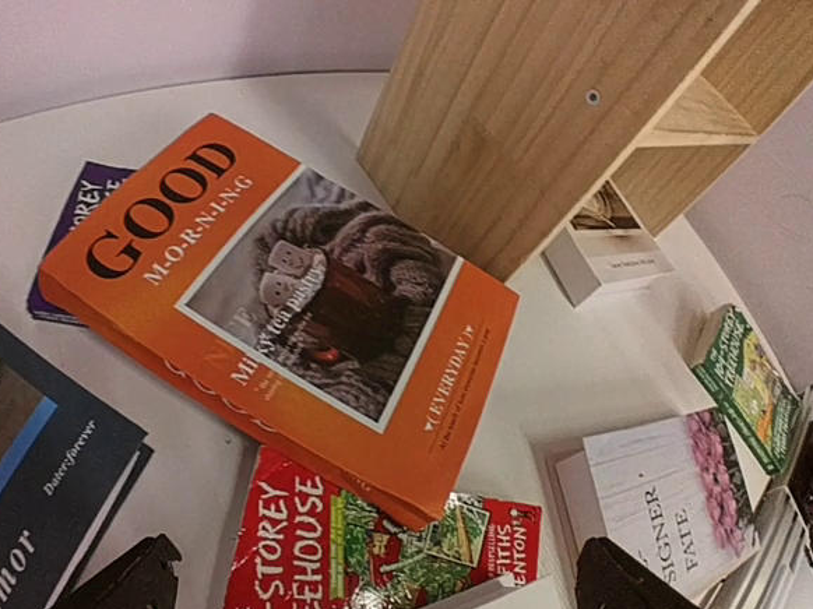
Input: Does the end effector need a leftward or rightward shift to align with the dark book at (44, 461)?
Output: left
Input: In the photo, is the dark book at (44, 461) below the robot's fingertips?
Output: no
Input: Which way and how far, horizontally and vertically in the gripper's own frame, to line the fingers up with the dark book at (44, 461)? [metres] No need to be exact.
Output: left by 0.18 m, down by 0.06 m
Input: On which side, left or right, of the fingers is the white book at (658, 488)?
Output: right
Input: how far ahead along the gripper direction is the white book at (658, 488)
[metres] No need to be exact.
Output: 0.17 m
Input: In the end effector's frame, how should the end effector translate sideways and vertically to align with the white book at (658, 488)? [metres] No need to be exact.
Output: right by 0.22 m, down by 0.16 m
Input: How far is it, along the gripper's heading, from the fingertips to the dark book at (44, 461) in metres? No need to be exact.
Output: 0.09 m
